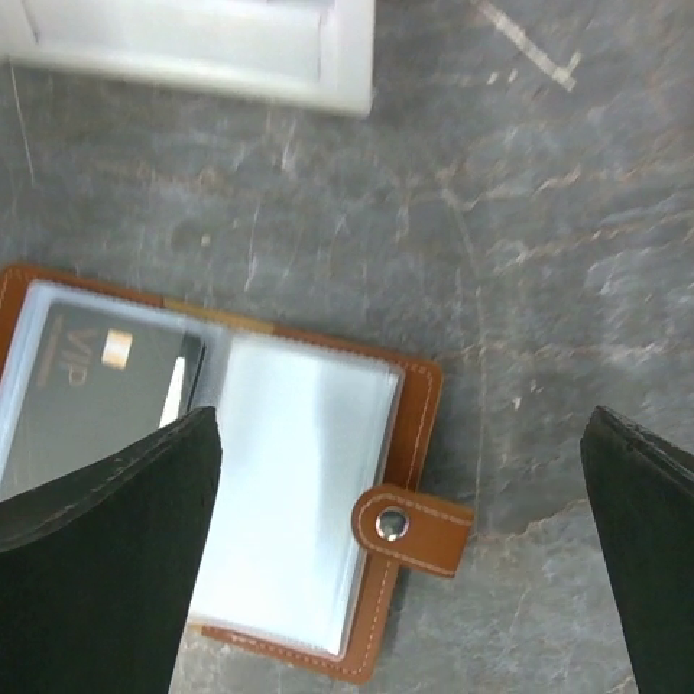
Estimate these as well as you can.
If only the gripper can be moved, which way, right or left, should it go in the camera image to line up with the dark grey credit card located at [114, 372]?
left
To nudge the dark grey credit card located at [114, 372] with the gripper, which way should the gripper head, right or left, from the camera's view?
left
